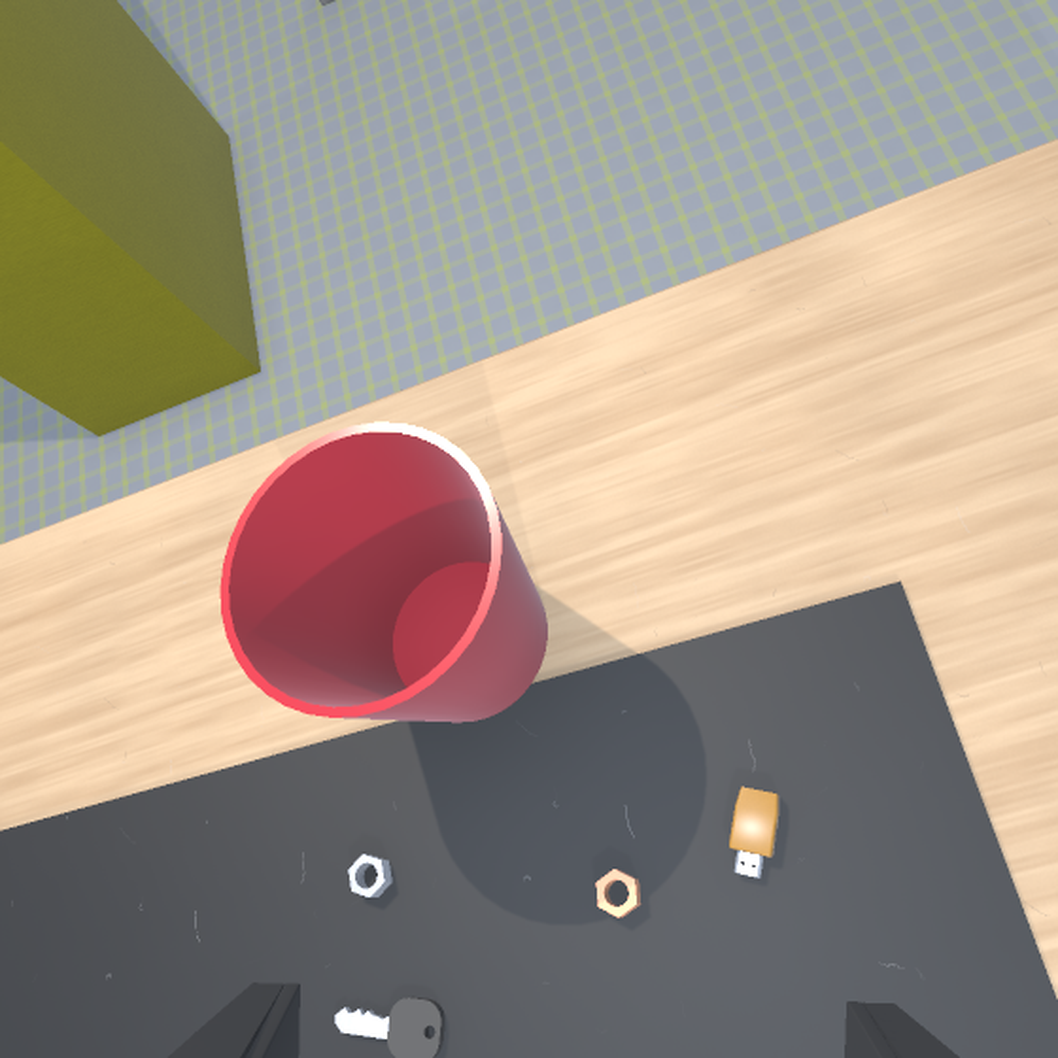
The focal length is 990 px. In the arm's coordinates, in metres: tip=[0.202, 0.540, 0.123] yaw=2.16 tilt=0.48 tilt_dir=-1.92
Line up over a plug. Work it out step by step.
Plug: at (754, 830)
Going straight down, the gripper lands at: (742, 951)
Gap right in the image: about 0.006 m
Gap up in the image: about 0.036 m
Image right, in the arm's axes = (cos(yaw), sin(yaw)) = (cos(2.16), sin(2.16)) = (-0.556, 0.831)
Image up, in the arm's axes = (-sin(yaw), cos(yaw)) = (-0.831, -0.556)
Move = gap right * image right + gap up * image up = 0.006 * (-0.556, 0.831) + 0.036 * (-0.831, -0.556) = (-0.033, -0.015) m
Target = tip + move = (0.202, 0.540) + (-0.033, -0.015) = (0.169, 0.525) m
Length of the move = sqrt((-0.033)^2 + (-0.015)^2) = 0.036 m
Lined up to begin with (within 0.02 m)? 0.036 >= 0.02, so no
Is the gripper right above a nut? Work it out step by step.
Nut: at (605, 898)
Going straight down, the gripper lands at: (742, 951)
Gap right in the image: about -0.042 m
Gap up in the image: about 0.014 m
Image right, in the arm's axes = (cos(yaw), sin(yaw)) = (cos(2.16), sin(2.16)) = (-0.556, 0.831)
Image up, in the arm's axes = (-sin(yaw), cos(yaw)) = (-0.831, -0.556)
Move = gap right * image right + gap up * image up = -0.042 * (-0.556, 0.831) + 0.014 * (-0.831, -0.556) = (0.012, -0.043) m
Target = tip + move = (0.202, 0.540) + (0.012, -0.043) = (0.214, 0.497) m
Length of the move = sqrt(0.012^2 + (-0.043)^2) = 0.045 m
Lined up (within 0.02 m)? 0.045 >= 0.02, so no
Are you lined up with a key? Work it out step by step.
Key: at (401, 1026)
Going straight down, the gripper lands at: (742, 951)
Gap right in the image: about -0.112 m
Gap up in the image: about -0.027 m
Image right, in the arm's axes = (cos(yaw), sin(yaw)) = (cos(2.16), sin(2.16)) = (-0.556, 0.831)
Image up, in the arm's axes = (-sin(yaw), cos(yaw)) = (-0.831, -0.556)
Move = gap right * image right + gap up * image up = -0.112 * (-0.556, 0.831) + (-0.027) * (-0.831, -0.556) = (0.085, -0.078) m
Target = tip + move = (0.202, 0.540) + (0.085, -0.078) = (0.287, 0.462) m
Length of the move = sqrt(0.085^2 + (-0.078)^2) = 0.115 m
Lined up (within 0.02 m)? 0.115 >= 0.02, so no
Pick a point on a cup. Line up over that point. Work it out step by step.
Cup: at (382, 582)
Going straight down, the gripper lands at: (742, 951)
Gap right in the image: about -0.123 m
Gap up in the image: about 0.122 m
Image right, in the arm's axes = (cos(yaw), sin(yaw)) = (cos(2.16), sin(2.16)) = (-0.556, 0.831)
Image up, in the arm's axes = (-sin(yaw), cos(yaw)) = (-0.831, -0.556)
Move = gap right * image right + gap up * image up = -0.123 * (-0.556, 0.831) + 0.122 * (-0.831, -0.556) = (-0.033, -0.170) m
Target = tip + move = (0.202, 0.540) + (-0.033, -0.170) = (0.169, 0.370) m
Length of the move = sqrt((-0.033)^2 + (-0.170)^2) = 0.173 m
Lined up to begin with (within 0.02 m)? 0.173 >= 0.02, so no
